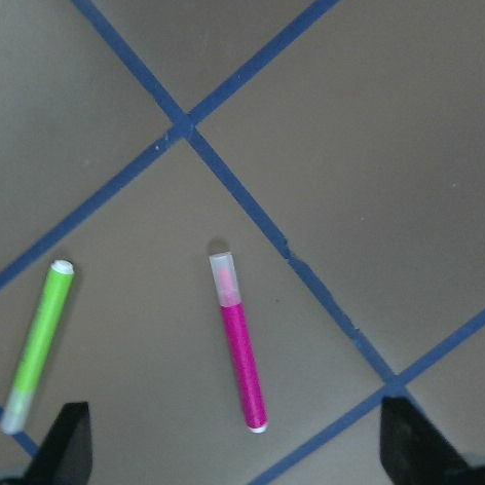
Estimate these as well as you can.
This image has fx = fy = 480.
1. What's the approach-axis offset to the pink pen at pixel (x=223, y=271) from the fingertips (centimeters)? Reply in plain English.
I'd say 16 cm.
